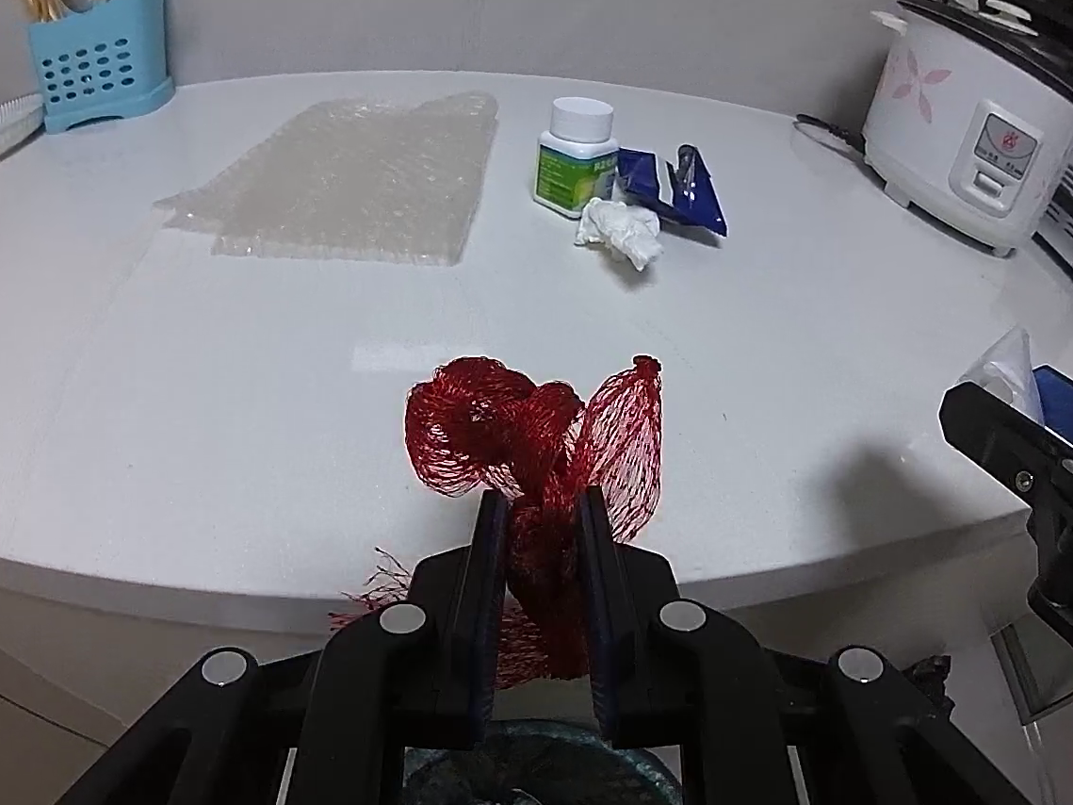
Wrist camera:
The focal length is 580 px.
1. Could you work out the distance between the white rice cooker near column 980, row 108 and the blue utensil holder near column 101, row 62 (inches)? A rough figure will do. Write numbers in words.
Thirty-three inches
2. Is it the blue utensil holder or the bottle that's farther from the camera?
The blue utensil holder
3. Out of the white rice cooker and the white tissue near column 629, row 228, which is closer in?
The white tissue
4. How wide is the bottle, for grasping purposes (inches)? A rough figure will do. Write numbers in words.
Two inches
